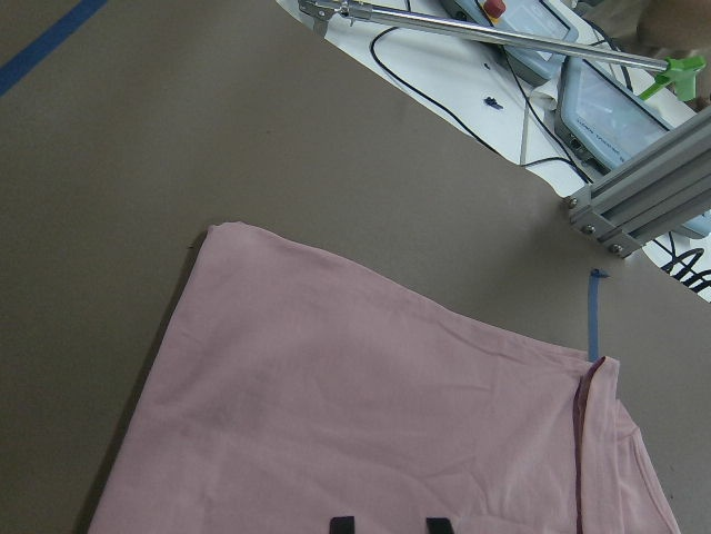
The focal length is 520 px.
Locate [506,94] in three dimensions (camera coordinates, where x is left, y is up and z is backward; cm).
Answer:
(-20.5, 24.0, -70.5)

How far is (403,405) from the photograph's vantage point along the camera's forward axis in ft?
0.916

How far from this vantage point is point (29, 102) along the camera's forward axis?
0.826ft

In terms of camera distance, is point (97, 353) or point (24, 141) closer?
point (97, 353)

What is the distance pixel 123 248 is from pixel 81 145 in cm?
6.0

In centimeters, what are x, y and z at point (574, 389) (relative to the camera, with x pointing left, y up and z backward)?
(-14.9, -8.2, -35.2)

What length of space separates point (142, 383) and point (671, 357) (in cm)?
41.1

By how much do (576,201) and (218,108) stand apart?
0.297 meters

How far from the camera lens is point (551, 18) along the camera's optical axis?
0.825m

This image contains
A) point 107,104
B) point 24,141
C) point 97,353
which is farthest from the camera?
point 107,104

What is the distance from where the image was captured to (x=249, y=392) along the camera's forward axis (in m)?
0.241

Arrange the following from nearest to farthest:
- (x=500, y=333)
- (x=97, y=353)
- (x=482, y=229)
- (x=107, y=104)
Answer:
(x=97, y=353) < (x=107, y=104) < (x=500, y=333) < (x=482, y=229)

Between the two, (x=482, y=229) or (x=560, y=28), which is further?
(x=560, y=28)

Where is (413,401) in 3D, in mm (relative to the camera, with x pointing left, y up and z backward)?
(-32, -72, -284)

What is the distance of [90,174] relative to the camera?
251mm

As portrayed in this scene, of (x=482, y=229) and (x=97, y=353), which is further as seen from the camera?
(x=482, y=229)

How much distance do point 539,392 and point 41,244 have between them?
0.292 m

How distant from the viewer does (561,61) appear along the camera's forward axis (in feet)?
2.510

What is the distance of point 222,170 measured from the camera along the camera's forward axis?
0.291 meters

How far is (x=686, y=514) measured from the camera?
1.153ft

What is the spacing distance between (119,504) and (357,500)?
0.104 meters

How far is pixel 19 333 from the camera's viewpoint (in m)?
0.207

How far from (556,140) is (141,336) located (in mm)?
646
